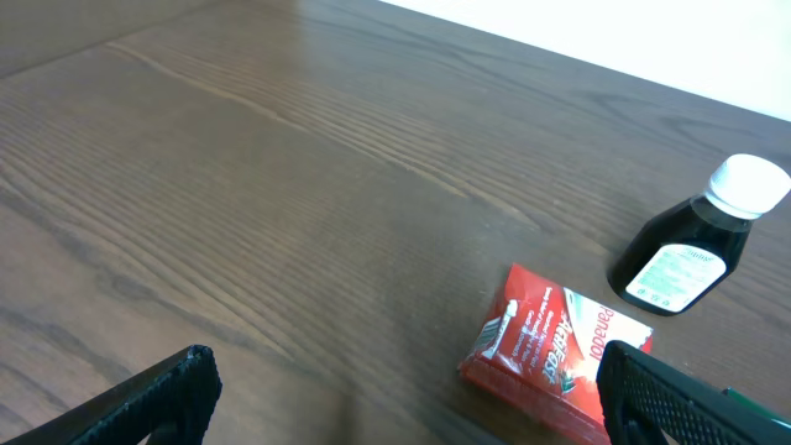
Tell me which way, left or right, the TCP should go for the white-capped bottle.
=> Right, as far as I can tell.
Exercise: find the lateral displacement from the fingertips to the red box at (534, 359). Give it in centimetres.
=> 7.1 cm right, approximately.
The white-capped bottle — how far ahead of the fingertips along the approach axis (centimetres)?
=> 13.0 cm forward.
How far forward of the tool tip is the red box, along the tool axis (centimetres)?
=> Around 8.4 cm to go.
